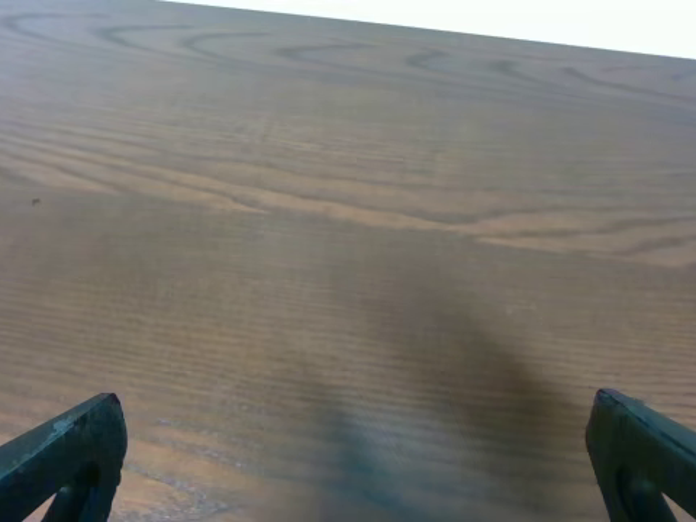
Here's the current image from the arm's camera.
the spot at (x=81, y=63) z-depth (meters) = 0.450
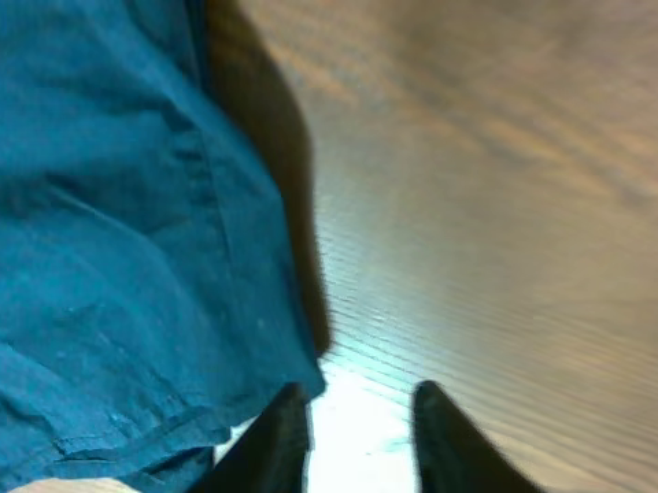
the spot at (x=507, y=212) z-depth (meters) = 0.256
